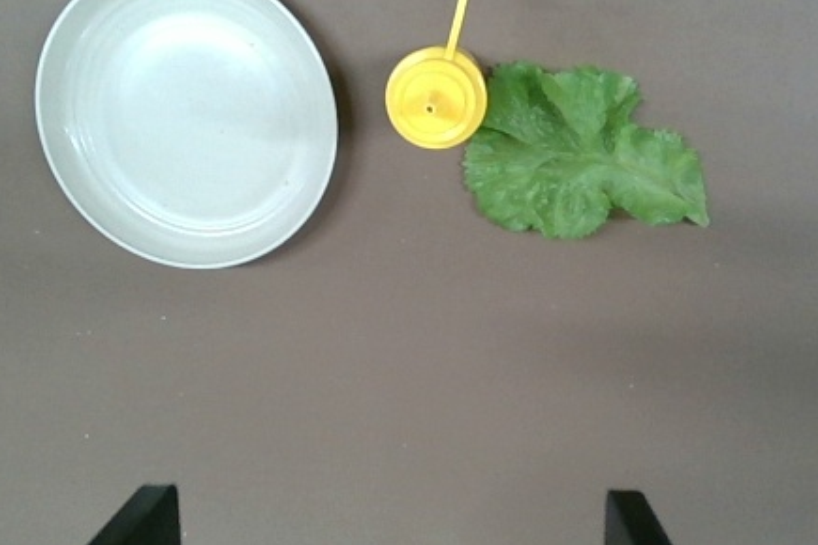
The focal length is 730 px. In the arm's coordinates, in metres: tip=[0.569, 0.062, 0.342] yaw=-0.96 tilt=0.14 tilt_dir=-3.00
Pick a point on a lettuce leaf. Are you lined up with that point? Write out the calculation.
Lettuce leaf: at (582, 149)
Going straight down, the gripper lands at: (457, 209)
Error right in the picture: about 0.082 m
Error up in the picture: about 0.042 m
Picture right, in the arm's axes = (cos(yaw), sin(yaw)) = (cos(-0.96), sin(-0.96)) = (0.574, -0.819)
Picture up, in the arm's axes = (-sin(yaw), cos(yaw)) = (0.819, 0.574)
Move = error right * picture right + error up * picture up = 0.082 * (0.574, -0.819) + 0.042 * (0.819, 0.574) = (0.081, -0.043) m
Target = tip + move = (0.569, 0.062) + (0.081, -0.043) = (0.650, 0.019) m
Distance to move = sqrt(0.081^2 + (-0.043)^2) = 0.092 m
Lined up (within 0.02 m)? 0.092 >= 0.02, so no
